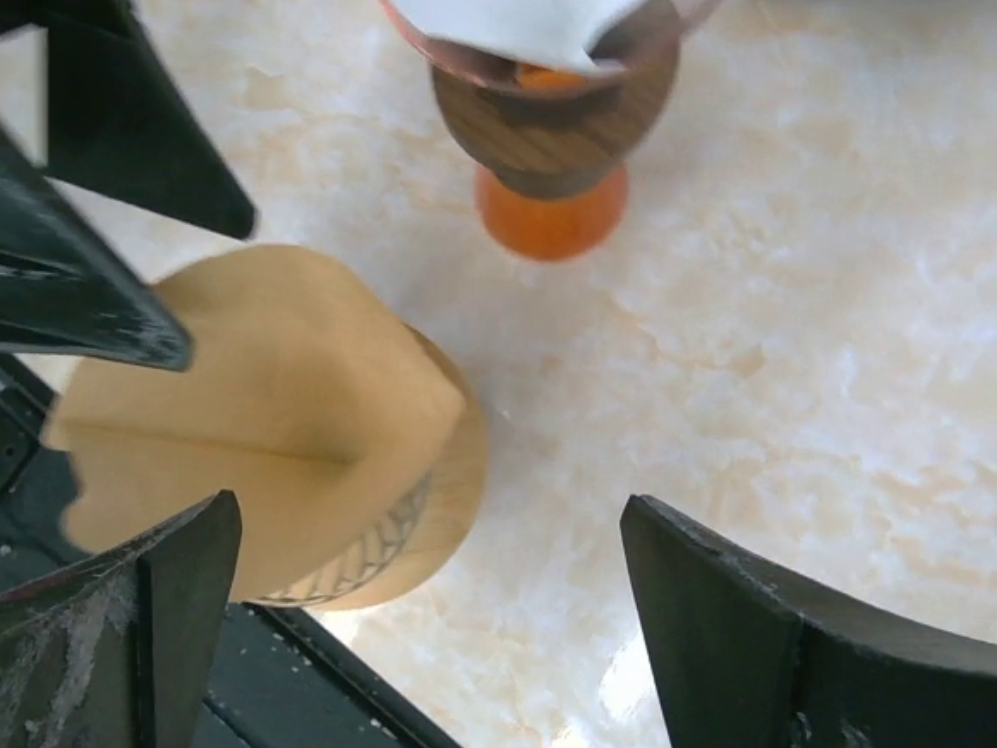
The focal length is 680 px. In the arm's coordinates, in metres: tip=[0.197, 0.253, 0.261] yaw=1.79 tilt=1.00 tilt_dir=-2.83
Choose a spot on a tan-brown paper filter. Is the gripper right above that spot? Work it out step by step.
Tan-brown paper filter: pixel (282, 316)
Where the gripper would land: (479, 503)
Error right in the picture: about -0.052 m
Error up in the picture: about 0.056 m
Picture right, in the arm's axes = (cos(yaw), sin(yaw)) = (cos(1.79), sin(1.79)) = (-0.217, 0.976)
Picture up, in the arm's axes = (-sin(yaw), cos(yaw)) = (-0.976, -0.217)
Move = error right * picture right + error up * picture up = -0.052 * (-0.217, 0.976) + 0.056 * (-0.976, -0.217) = (-0.043, -0.063) m
New position = tip + move = (0.197, 0.253) + (-0.043, -0.063) = (0.154, 0.190) m
Distance to move = sqrt((-0.043)^2 + (-0.063)^2) = 0.076 m
Lined up (within 0.02 m)? 0.076 >= 0.02, so no
